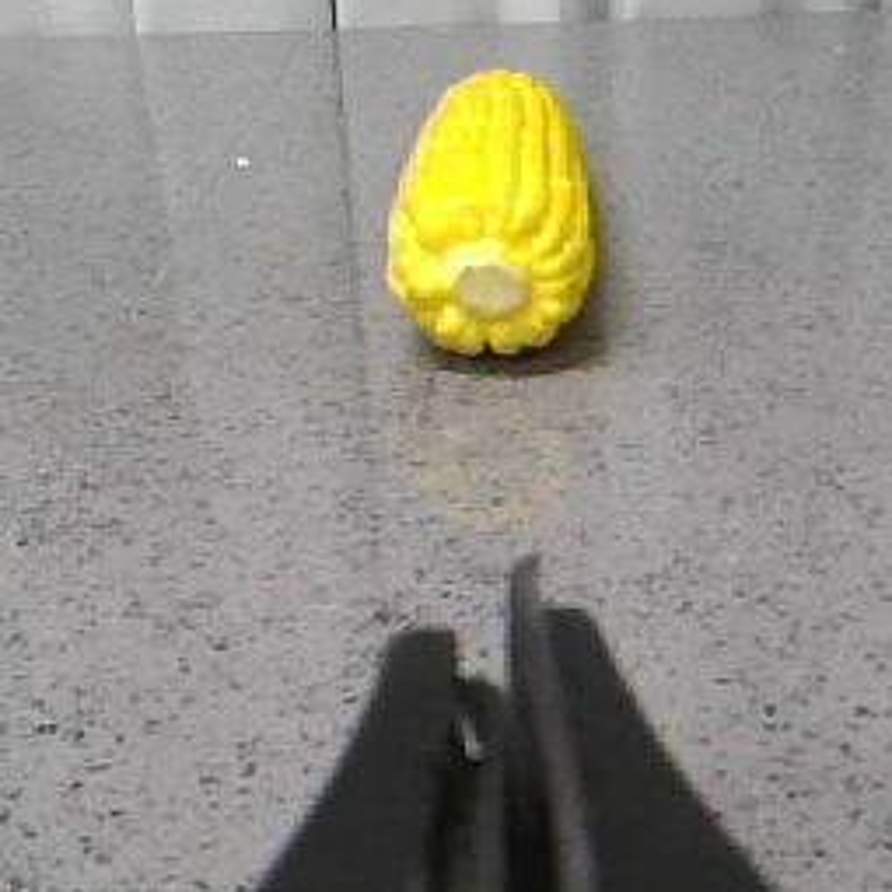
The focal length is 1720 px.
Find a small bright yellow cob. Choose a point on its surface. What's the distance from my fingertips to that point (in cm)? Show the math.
Where the fingertips would meet: pixel (508, 753), depth ≈ 11.7 cm
Small bright yellow cob: pixel (494, 253), depth ≈ 40.3 cm
Ahead = object depth − fingertip depth = 40.3 − 11.7 = 28.6 cm
Right of the fingertips ≈ 0.4 cm
Down from the fingertips ≈ -3.8 cm
Straight-line distance = √(ahead² + right² + down²) = √(28.6² + 0.4² + (-3.8)²) = 28.9 cm
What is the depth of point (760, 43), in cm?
71.5
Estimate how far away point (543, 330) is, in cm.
41.2
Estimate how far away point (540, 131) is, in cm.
47.1
